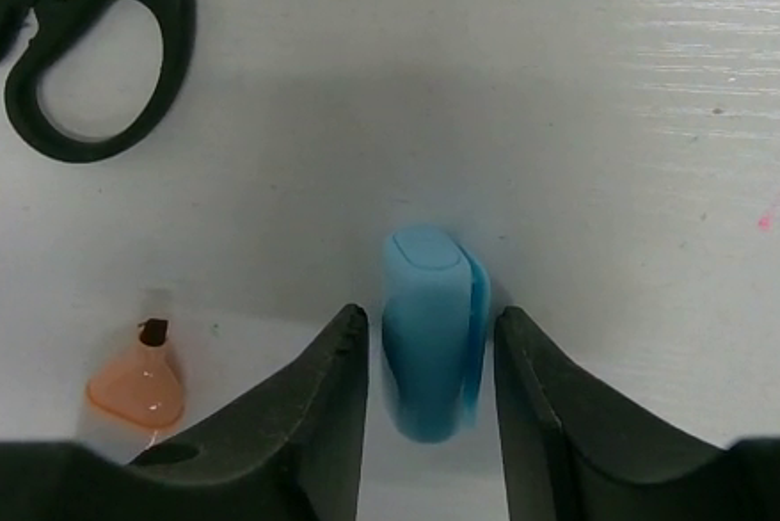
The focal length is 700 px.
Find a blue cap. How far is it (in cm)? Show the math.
Position in the image: (432, 360)
Opposite edges: (437, 226), (437, 441)
Size in the image = 441 - 226 = 215 px
Actual size ~ 4.5 cm
Distance from the camera = focal length * actual size / size in the image = 700 * 4.5 / 215 = 14.7 cm
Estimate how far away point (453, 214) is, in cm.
13.9
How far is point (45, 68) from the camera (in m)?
0.13
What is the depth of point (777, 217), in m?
0.13
